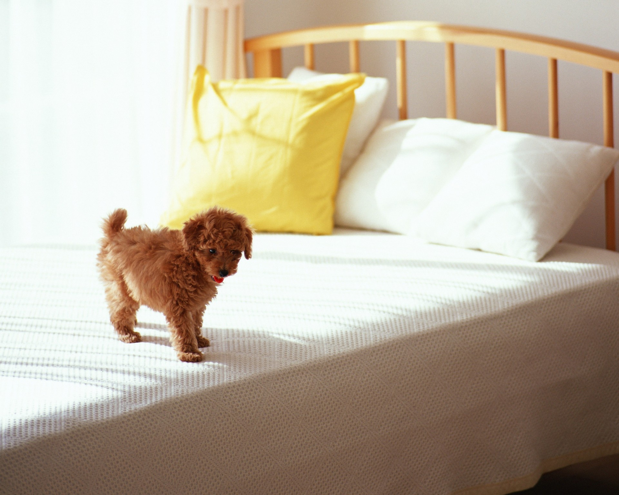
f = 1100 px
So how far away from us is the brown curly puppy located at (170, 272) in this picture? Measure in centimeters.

Roughly 177.8 cm

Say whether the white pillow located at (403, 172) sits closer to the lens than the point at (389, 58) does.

Yes

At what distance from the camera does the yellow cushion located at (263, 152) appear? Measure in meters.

Roughly 2.641 m

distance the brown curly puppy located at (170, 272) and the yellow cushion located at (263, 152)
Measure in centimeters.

Roughly 91.1 cm

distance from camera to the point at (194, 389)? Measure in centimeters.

Roughly 171.3 cm

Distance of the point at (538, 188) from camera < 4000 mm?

Yes

